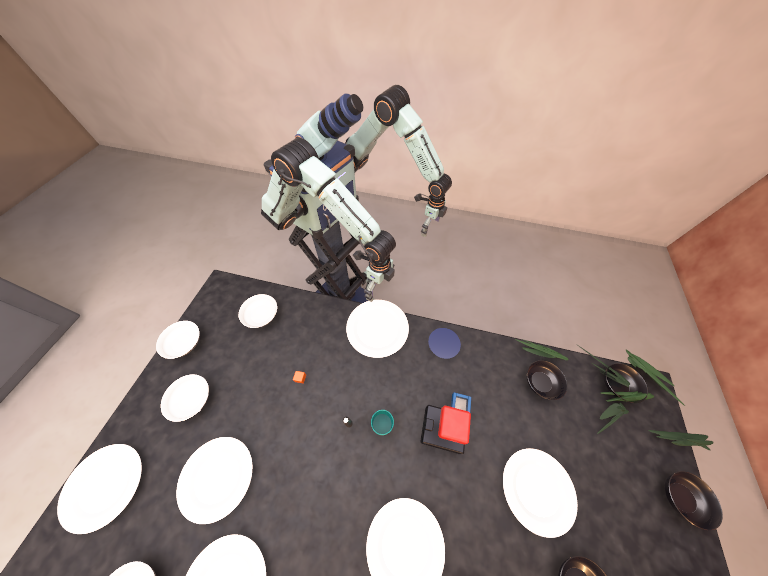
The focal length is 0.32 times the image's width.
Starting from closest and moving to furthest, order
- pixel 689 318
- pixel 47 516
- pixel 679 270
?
pixel 47 516
pixel 689 318
pixel 679 270

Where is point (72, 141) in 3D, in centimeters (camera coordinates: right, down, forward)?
(-359.1, -168.9, 313.5)

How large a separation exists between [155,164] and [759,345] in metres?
5.676

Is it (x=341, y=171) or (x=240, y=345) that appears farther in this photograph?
(x=240, y=345)

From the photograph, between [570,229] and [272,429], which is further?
[570,229]

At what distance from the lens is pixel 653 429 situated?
3.644 ft

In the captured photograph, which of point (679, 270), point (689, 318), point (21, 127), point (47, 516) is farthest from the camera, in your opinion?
point (21, 127)

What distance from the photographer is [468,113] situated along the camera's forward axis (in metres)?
2.112

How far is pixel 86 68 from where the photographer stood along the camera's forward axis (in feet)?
8.438

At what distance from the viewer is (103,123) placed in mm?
3085

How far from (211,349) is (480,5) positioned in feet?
7.951

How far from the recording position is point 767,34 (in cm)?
145.5

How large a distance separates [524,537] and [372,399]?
68.9 cm

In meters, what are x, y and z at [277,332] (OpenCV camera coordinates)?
(-0.510, 0.213, 1.301)

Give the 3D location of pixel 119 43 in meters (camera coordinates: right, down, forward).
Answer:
(-2.244, -2.074, 2.307)

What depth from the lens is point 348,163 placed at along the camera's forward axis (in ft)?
3.535

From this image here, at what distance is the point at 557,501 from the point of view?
979 mm

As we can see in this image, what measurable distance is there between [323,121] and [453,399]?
3.699 feet

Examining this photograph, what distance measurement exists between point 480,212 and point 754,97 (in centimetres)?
177.0

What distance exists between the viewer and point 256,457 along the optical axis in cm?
103.7

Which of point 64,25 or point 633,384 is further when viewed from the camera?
point 64,25

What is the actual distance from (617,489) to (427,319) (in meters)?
0.940

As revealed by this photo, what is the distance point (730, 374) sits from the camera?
76.11 inches
